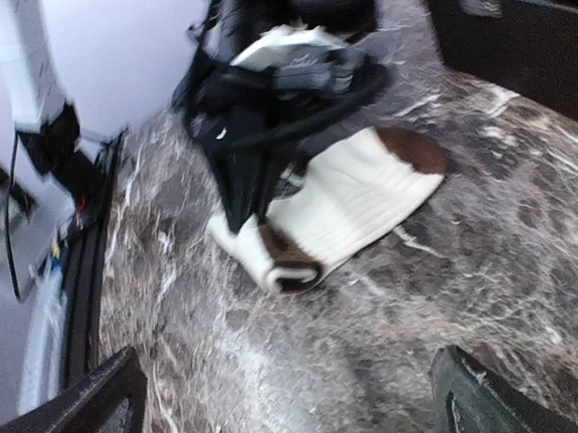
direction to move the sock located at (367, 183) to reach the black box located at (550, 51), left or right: right
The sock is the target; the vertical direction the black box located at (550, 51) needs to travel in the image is down.
